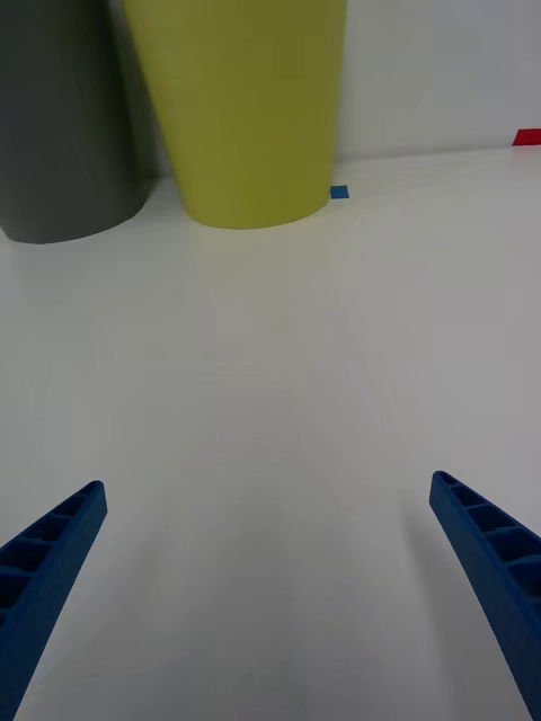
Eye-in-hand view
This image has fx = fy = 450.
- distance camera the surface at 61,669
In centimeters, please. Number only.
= 15.4
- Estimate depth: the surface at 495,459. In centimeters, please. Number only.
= 20.6
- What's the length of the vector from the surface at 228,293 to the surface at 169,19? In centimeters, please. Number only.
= 20.0
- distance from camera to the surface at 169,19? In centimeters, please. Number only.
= 31.5
